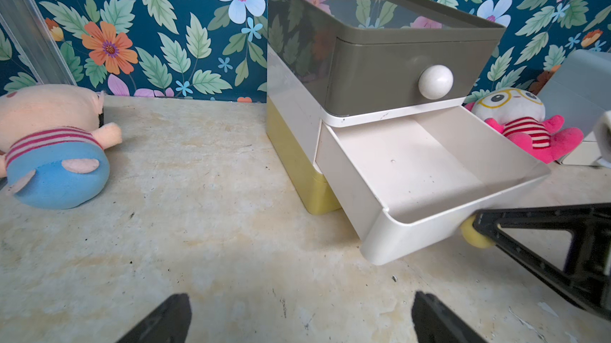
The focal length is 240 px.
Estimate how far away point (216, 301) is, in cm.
23.8
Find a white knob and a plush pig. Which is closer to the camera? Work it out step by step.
White knob: at (437, 76), depth ≈ 22.2 cm
Plush pig: at (40, 123), depth ≈ 27.4 cm
Comparison: 22.2 < 27.4
Closer: white knob
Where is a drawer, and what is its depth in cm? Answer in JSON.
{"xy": [413, 171], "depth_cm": 28.5}
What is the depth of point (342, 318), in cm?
24.2
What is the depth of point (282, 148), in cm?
37.3
